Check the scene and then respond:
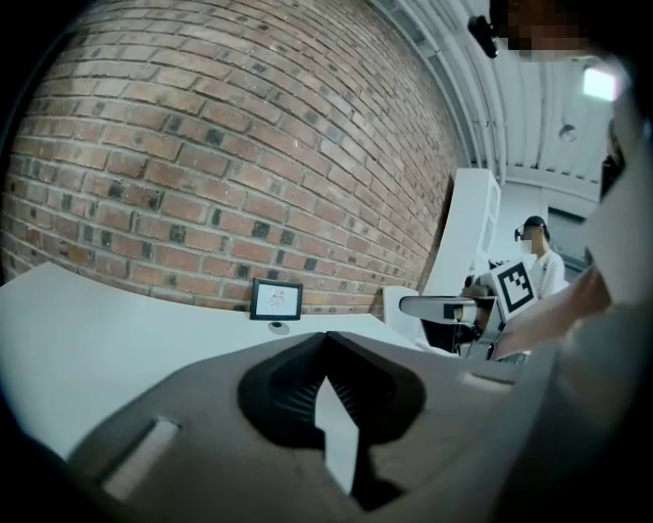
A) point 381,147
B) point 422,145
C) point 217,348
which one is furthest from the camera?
point 422,145

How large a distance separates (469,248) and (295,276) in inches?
43.00

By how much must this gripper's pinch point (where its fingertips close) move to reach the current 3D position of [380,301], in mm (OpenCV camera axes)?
(289, 185, 695)

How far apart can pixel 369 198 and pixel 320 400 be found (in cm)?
61.2

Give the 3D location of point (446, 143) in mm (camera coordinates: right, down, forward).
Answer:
(981, -941, 888)

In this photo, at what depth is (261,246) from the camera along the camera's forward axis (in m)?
0.386

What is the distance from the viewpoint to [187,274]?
29.3 cm

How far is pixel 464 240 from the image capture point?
82.5cm

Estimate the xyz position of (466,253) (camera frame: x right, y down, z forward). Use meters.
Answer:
(0.922, -0.032, 0.804)

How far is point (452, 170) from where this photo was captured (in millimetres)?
1050

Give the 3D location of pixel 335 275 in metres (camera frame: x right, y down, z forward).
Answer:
(0.033, 0.061, 0.559)

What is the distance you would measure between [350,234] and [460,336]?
0.440m

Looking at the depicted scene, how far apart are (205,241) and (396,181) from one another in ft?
2.442

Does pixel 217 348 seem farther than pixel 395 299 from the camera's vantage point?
No

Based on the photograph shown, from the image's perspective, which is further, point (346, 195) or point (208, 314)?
point (346, 195)

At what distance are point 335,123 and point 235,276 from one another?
540 mm

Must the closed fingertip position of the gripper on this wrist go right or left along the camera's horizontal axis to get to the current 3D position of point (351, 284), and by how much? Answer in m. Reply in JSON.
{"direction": "right", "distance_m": 0.097}

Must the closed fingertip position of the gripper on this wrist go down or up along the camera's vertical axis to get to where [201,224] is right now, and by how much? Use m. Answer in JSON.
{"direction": "up", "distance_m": 0.132}

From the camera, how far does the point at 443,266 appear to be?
916 millimetres

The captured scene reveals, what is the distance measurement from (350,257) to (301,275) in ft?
0.676

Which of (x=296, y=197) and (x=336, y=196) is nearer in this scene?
(x=296, y=197)

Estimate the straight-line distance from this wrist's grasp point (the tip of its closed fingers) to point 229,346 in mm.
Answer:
274

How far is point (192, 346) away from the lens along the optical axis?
0.206 meters

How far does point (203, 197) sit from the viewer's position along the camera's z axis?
277 millimetres

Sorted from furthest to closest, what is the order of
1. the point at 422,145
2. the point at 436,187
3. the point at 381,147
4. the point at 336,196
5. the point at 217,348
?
the point at 436,187, the point at 422,145, the point at 381,147, the point at 336,196, the point at 217,348

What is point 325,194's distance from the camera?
1.471ft

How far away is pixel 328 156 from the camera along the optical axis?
415mm
